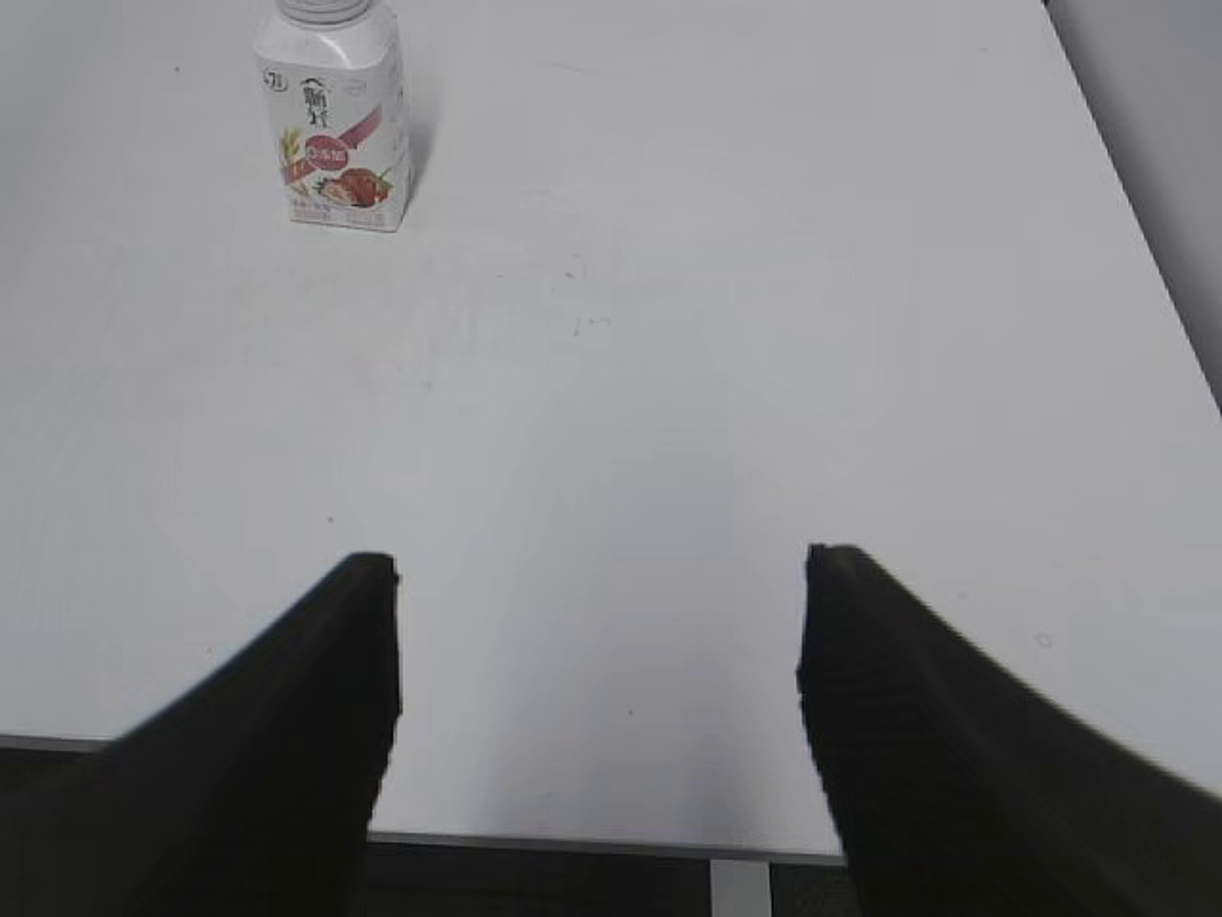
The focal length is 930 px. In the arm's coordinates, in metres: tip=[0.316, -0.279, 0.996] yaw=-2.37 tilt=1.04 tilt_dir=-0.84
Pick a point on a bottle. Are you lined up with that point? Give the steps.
Bottle: at (329, 56)
Going straight down, the gripper lands at: (540, 905)
Gap right in the picture ≈ -0.100 m
Gap up in the picture ≈ 0.302 m
Picture right, in the arm's axes = (cos(yaw), sin(yaw)) = (cos(-2.37), sin(-2.37)) = (-0.717, -0.697)
Picture up, in the arm's axes = (-sin(yaw), cos(yaw)) = (0.697, -0.717)
Move = gap right × picture right + gap up × picture up = -0.100 × (-0.717, -0.697) + 0.302 × (0.697, -0.717) = (0.282, -0.147) m
Goal = tip + move = (0.316, -0.279) + (0.282, -0.147) = (0.598, -0.426) m
Distance to move = √(0.282² + (-0.147)²) = 0.318 m
Lined up (within 0.02 m)? 0.318 ≥ 0.02, so no
